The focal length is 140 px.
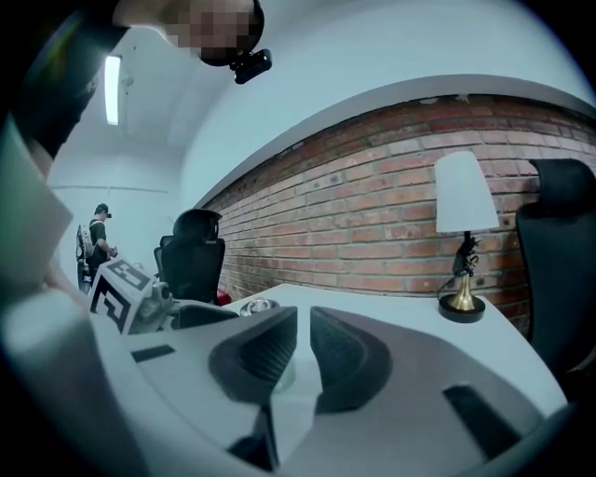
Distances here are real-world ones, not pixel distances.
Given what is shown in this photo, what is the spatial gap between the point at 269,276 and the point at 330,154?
709 mm

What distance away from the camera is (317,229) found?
0.60m

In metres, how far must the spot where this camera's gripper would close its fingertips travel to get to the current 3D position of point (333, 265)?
0.48

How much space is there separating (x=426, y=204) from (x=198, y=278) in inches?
41.73

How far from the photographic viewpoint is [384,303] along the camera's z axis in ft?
1.29

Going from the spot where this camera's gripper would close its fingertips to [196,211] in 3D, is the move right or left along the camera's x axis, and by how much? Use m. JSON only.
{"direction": "left", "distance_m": 0.525}

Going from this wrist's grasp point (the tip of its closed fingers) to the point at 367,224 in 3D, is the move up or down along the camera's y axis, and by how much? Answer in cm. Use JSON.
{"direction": "up", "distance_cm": 9.6}

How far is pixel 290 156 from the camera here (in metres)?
0.68

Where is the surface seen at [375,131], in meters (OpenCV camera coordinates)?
(0.285, -0.407, 0.434)

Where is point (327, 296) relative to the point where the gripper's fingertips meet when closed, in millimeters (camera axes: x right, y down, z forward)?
(104, 177, 405)

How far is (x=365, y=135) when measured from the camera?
45.9 centimetres

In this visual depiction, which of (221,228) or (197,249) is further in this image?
(221,228)

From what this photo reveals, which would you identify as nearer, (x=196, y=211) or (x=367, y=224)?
(x=367, y=224)

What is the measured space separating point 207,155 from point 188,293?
52.46 inches

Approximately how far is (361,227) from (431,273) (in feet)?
0.94

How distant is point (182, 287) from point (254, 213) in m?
0.58

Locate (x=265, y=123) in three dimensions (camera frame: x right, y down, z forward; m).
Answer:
(-0.186, -0.584, 0.597)

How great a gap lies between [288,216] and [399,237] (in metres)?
0.49

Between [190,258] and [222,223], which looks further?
[222,223]

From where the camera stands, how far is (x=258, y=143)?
0.63 m

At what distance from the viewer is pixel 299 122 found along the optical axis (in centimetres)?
47.4

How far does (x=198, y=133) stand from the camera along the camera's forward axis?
1.57 m

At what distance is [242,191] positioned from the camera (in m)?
0.96

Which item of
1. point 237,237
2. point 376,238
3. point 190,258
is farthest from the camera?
point 237,237

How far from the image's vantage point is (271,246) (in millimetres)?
776

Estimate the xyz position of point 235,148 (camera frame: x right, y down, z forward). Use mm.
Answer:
(-437, -576, 779)

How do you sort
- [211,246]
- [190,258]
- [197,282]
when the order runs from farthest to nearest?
[211,246]
[197,282]
[190,258]
